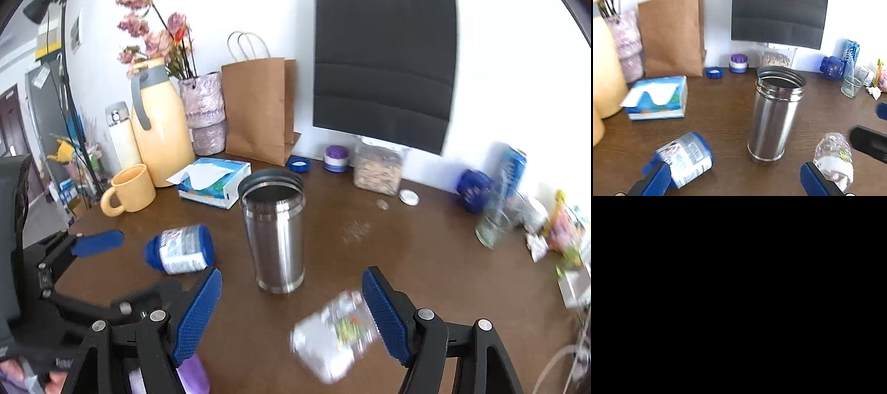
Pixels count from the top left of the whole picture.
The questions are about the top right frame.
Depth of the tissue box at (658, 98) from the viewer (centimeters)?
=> 28.5 centimeters.
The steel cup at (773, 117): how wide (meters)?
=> 0.056 meters.
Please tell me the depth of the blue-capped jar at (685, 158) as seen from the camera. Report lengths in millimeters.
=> 206 millimeters.
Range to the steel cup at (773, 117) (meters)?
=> 0.206 meters.
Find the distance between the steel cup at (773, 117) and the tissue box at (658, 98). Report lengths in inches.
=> 8.3 inches.
